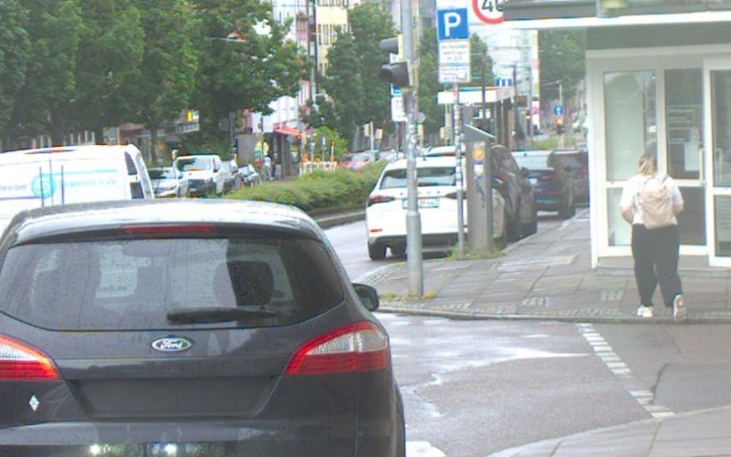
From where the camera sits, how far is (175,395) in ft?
35.4

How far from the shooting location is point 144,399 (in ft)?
35.5

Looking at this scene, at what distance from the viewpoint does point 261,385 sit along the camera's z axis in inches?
426

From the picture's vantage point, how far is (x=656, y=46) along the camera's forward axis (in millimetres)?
32968

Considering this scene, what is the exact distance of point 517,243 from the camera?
137ft

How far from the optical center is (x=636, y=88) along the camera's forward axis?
3462cm

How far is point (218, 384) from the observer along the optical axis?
35.6 ft
